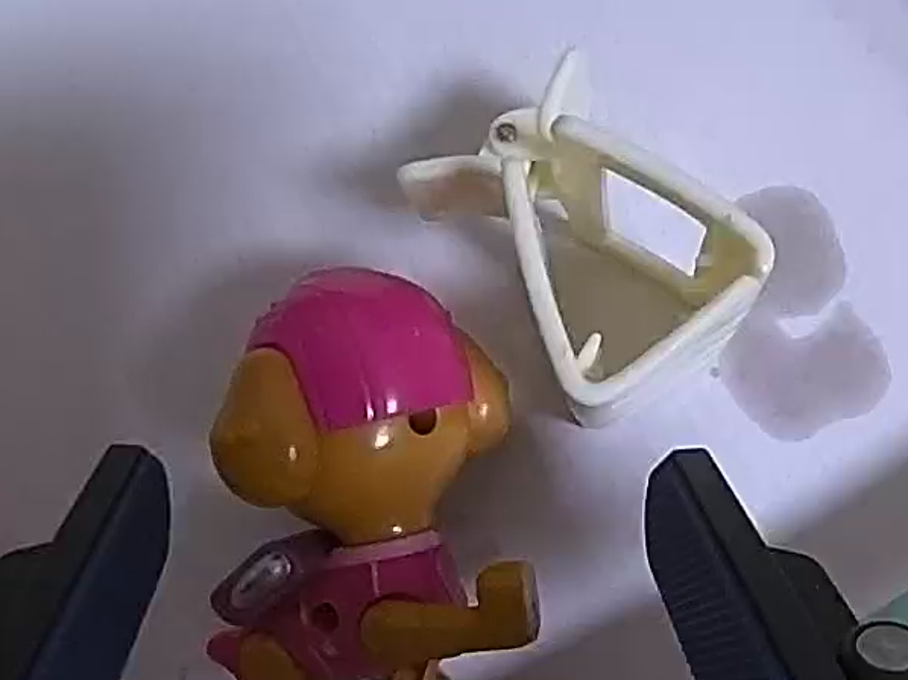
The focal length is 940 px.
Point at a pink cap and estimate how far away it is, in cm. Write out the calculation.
Position in the image: (368, 340)
Edges: (287, 359), (451, 324)
Apparent size = sqrt((451 - 287)^2 + (359 - 324)^2) = 168 px
True size ≈ 2.4 cm
Depth = focal length * true size / apparent size = 940 * 2.4 / 168 = 13.4 cm
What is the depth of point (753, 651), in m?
0.075
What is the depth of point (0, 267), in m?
0.191
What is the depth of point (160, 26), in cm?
19.9
